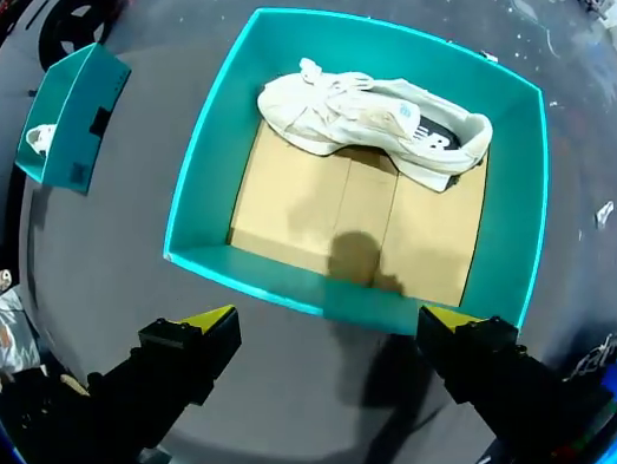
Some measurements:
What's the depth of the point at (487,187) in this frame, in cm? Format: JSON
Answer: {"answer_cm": 29.6}
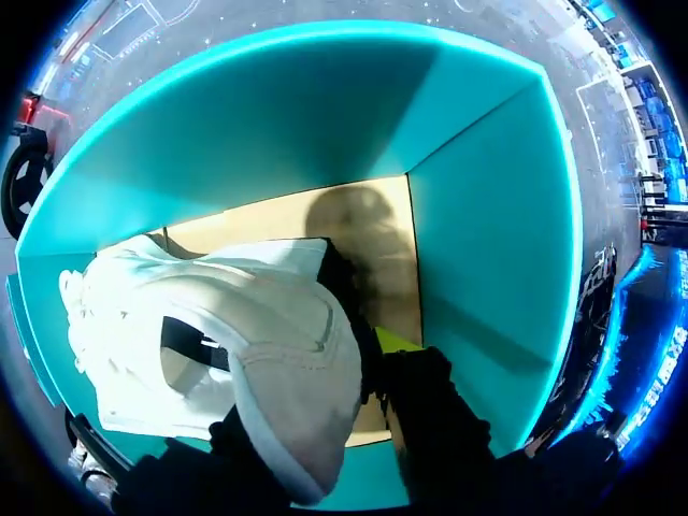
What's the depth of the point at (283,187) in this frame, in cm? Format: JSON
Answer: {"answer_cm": 13.8}
